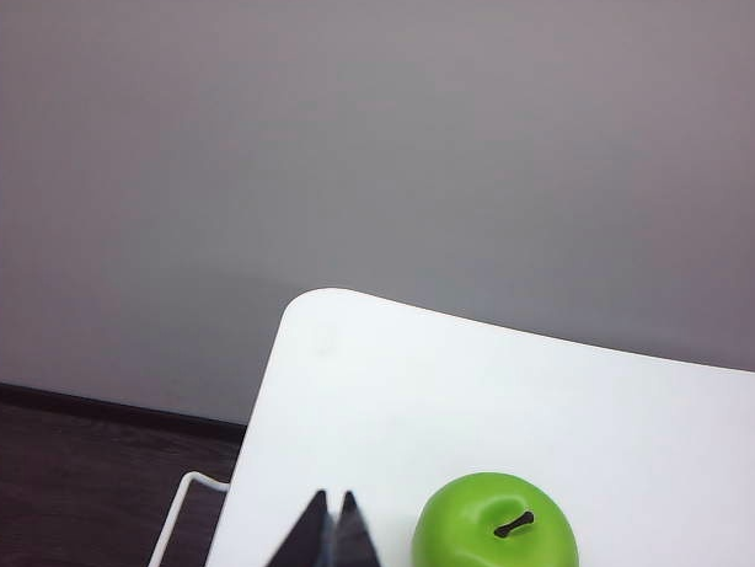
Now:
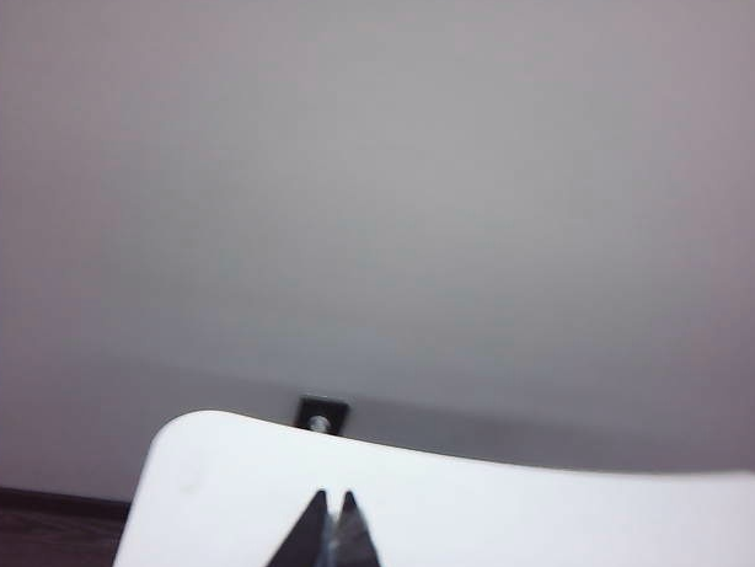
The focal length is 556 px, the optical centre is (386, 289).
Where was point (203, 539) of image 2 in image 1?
[339, 400]
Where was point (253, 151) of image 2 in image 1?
[371, 38]
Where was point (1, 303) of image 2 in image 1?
[131, 216]
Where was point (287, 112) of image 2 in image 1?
out of view
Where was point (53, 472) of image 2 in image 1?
[180, 391]
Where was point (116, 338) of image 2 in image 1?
[236, 253]
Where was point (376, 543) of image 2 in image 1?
[524, 422]
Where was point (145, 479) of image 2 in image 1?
[277, 342]
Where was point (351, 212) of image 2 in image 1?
[474, 105]
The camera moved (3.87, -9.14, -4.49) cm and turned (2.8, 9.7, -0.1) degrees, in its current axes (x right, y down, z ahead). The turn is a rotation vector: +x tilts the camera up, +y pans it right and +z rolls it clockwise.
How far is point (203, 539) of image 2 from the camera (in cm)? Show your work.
Match in image 1: (339, 400)
Lens distortion: small
With the camera's turn undone = (339, 400) rotated by (-2.8, -9.7, 0.1) degrees = (241, 432)
Disparity in y = 432 - 539 = -107 px
Pixels from centre = 432 - 289 = 143 px
Depth = (focal length * move down - pixels from centre * move ahead) / disparity = (556 * (-9.14) - 143 * (-4.49)) / (-107) = (-5081.84 - (-642.07)) / (-107) = -4439.77 / (-107) = 41.5 cm
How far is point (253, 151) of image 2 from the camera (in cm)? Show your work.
Match in image 1: (371, 38)
Lens distortion: small
With the camera's turn undone = (371, 38) rotated by (-2.8, -9.7, 0.1) degrees = (277, 66)
Disparity in y = 66 - 151 = -85 px
Pixels from centre = 66 - 289 = -223 px
Depth = (focal length * move down - pixels from centre * move ahead) / disparity = (556 * (-9.14) - (-223) * (-4.49)) / (-85) = (-5081.84 - 1001.27) / (-85) = -6083.11 / (-85) = 71.6 cm
